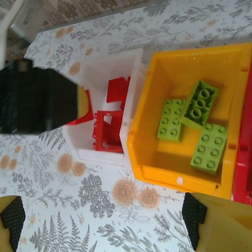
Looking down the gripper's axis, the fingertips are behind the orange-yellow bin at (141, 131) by 0.178 metres.
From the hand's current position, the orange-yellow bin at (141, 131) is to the right.
